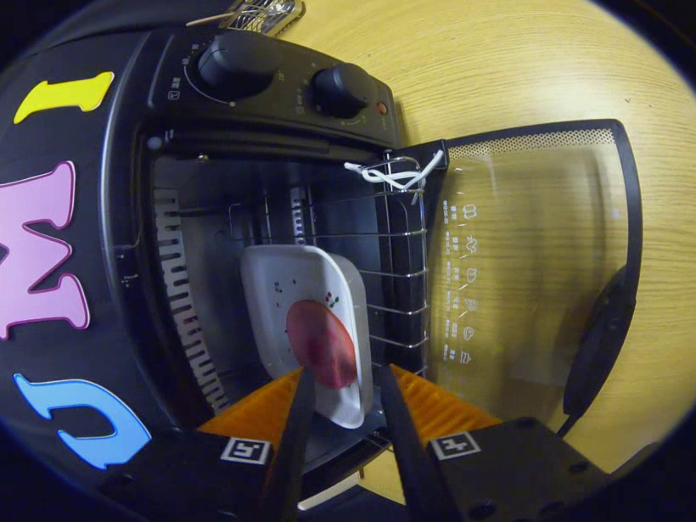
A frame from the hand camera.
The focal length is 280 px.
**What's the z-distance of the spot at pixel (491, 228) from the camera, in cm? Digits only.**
17.2

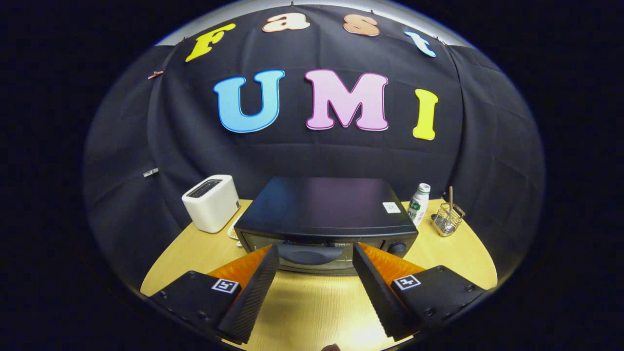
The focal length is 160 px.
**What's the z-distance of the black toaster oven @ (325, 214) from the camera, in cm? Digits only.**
27.7

